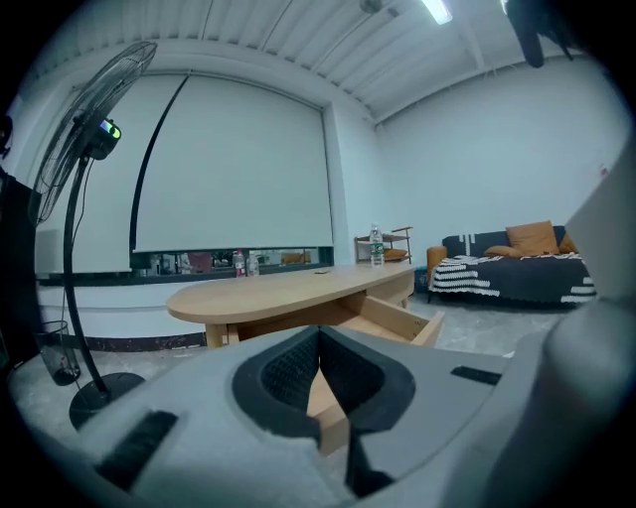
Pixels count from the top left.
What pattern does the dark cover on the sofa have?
It is dark with white stripes.
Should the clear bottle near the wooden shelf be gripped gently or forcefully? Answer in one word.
Gently
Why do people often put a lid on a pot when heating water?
A lid keeps the heat in, so the water boils sooner.
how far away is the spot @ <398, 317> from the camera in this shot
0.31 m.
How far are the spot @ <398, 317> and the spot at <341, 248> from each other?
1.32 m.
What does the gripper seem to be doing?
It seems to be opening or closing the drawer of the wooden table.
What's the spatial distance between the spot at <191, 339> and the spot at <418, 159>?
3.20 m.
